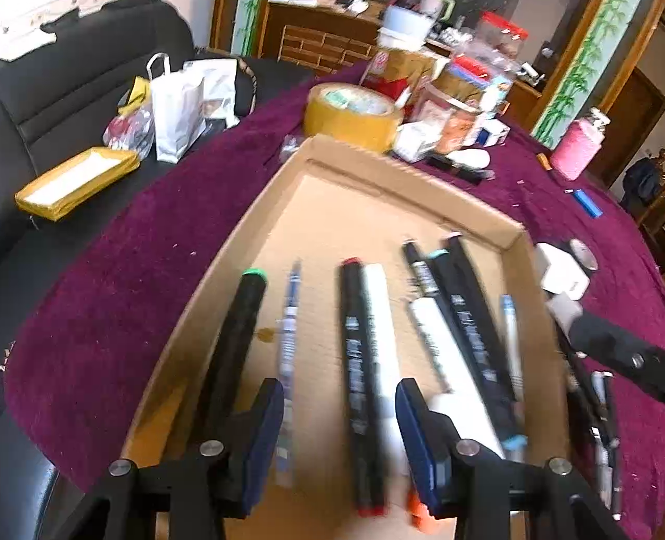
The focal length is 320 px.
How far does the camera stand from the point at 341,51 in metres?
1.107

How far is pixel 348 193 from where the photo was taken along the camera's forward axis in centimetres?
26.9

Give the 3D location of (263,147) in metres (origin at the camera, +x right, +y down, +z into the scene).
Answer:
(-0.068, -0.123, 0.296)

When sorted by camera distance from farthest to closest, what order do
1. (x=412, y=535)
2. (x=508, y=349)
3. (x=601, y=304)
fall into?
(x=601, y=304) > (x=508, y=349) > (x=412, y=535)

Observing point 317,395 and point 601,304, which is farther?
point 601,304

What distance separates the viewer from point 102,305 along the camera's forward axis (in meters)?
0.164

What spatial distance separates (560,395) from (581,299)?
216 millimetres

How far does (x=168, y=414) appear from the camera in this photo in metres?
0.117

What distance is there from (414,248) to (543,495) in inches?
7.67

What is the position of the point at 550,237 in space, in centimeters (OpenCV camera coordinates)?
(29.0, -5.2, 35.4)

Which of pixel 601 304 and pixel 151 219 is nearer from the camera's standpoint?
pixel 151 219

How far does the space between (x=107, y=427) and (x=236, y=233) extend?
0.127m

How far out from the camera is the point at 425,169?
1.187 feet

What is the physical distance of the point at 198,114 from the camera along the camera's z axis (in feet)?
2.552

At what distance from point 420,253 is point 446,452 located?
17.4cm

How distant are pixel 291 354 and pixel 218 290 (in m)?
0.051

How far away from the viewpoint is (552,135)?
1178 millimetres

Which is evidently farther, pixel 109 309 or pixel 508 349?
pixel 508 349

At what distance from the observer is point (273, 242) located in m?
0.215

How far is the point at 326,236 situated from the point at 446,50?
47.31 inches

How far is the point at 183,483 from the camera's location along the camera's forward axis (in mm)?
56

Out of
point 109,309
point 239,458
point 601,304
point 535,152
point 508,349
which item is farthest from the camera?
point 535,152

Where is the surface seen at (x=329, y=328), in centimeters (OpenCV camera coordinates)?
(-0.2, 3.4, 18.2)
